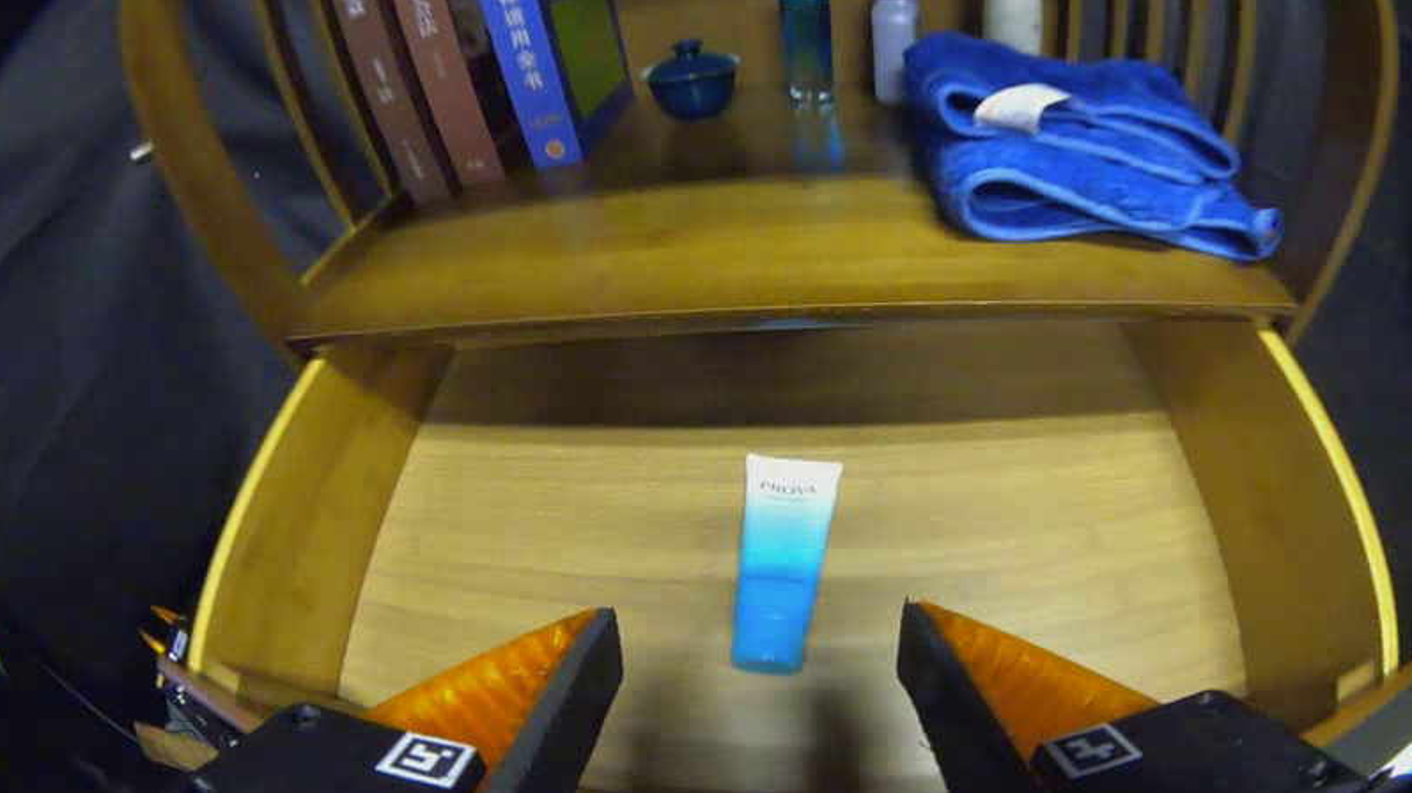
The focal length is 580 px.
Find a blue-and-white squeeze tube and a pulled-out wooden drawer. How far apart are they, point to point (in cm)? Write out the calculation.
Blue-and-white squeeze tube: pixel (783, 563), depth ≈ 25.3 cm
Pulled-out wooden drawer: pixel (321, 524), depth ≈ 24.1 cm
Gap across the image ≈ 24.9 cm
Depth gap = 25.3 − 24.1 = 1.2 cm
Distance = √(gap across the image² + depth gap²) = √(24.9² + 1.2²) = 24.9 cm
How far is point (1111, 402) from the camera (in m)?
0.29
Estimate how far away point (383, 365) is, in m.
0.30
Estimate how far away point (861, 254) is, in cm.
22.9
